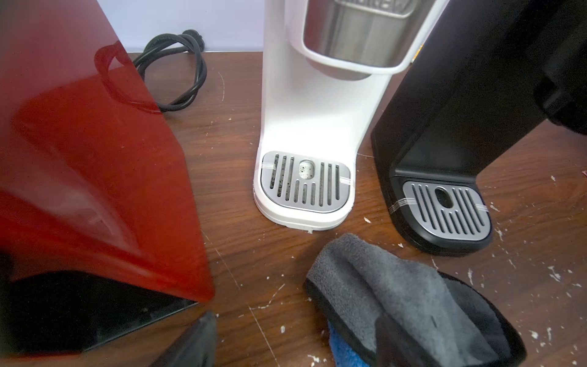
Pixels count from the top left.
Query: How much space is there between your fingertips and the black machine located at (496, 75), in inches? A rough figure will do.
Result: Approximately 9 in.
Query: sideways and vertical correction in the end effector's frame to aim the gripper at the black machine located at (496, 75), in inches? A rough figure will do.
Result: Right 7 in, then up 4 in.
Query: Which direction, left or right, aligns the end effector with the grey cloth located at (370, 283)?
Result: Right.
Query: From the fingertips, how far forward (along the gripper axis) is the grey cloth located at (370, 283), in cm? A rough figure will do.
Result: Approximately 4 cm.
